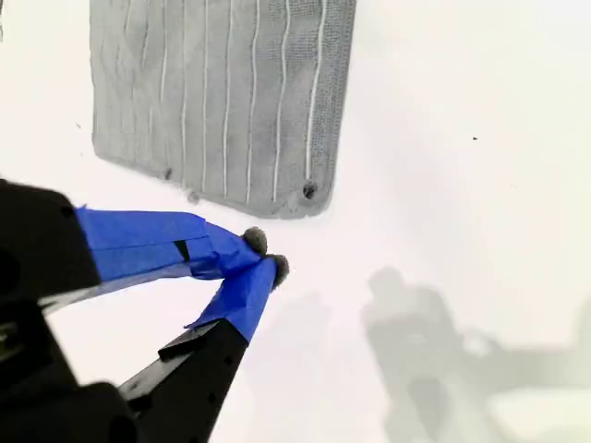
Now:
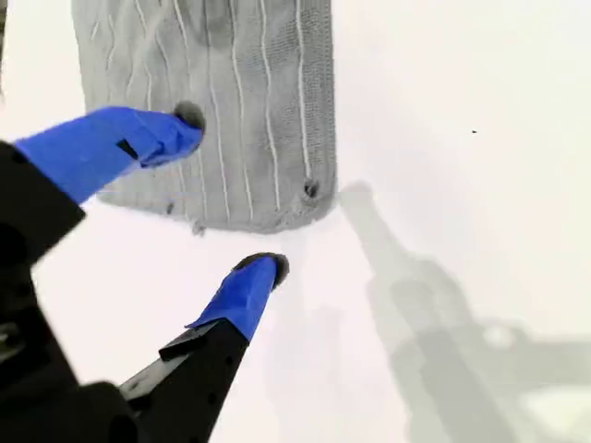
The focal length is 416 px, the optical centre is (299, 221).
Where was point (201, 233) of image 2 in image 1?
[196, 202]
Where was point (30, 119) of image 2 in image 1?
[28, 63]
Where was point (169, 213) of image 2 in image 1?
[167, 179]
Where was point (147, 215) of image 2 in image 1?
[143, 177]
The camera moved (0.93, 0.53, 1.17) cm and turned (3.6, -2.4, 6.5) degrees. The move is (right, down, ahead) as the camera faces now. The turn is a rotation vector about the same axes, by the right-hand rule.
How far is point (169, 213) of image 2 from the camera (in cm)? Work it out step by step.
Same point in image 1: (167, 179)
Lens distortion: small
Without the rotation = (167, 179) rotated by (-3.6, 2.4, -6.5) degrees = (184, 220)
Disparity in x = 184 − 169 = 15 px
Pixels from centre = 184 − 299 = -115 px
Depth = (focal length × move right − pixels from centre × move ahead) ÷ disparity = (416 × 0.93 − (-115) × 1.17) ÷ 15 = (386.88 − (-134.55)) ÷ 15 = 521.43 ÷ 15 = 34.8 cm
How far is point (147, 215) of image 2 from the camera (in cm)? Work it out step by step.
Same point in image 1: (143, 177)
Lens distortion: small
Without the rotation = (143, 177) rotated by (-3.6, 2.4, -6.5) degrees = (161, 220)
Disparity in x = 161 − 147 = 14 px
Pixels from centre = 161 − 299 = -138 px
Depth = (focal length × move right − pixels from centre × move ahead) ÷ disparity = (416 × 0.93 − (-138) × 1.17) ÷ 14 = (386.88 − (-161.46)) ÷ 14 = 548.34 ÷ 14 = 39.2 cm
